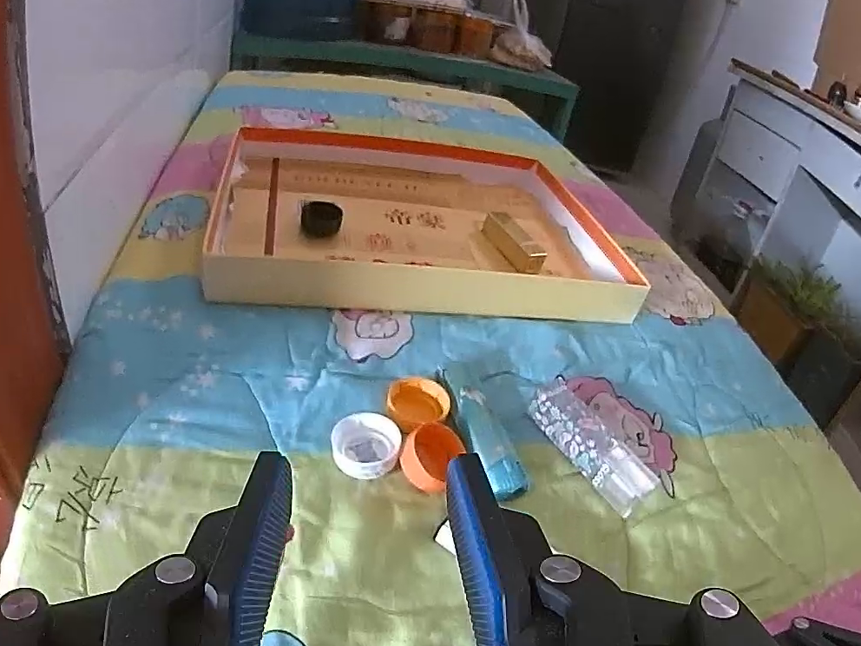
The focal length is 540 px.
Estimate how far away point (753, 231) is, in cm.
136.5
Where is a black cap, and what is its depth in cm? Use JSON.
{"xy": [321, 219], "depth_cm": 39.0}
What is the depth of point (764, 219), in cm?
130.5
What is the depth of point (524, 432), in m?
0.267
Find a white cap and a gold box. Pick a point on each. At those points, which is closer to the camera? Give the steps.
White cap: pixel (364, 444), depth ≈ 23.7 cm
Gold box: pixel (514, 242), depth ≈ 39.0 cm
Depths: 23.7 < 39.0
Closer to the camera: white cap
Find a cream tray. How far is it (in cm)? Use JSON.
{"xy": [417, 299], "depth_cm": 32.5}
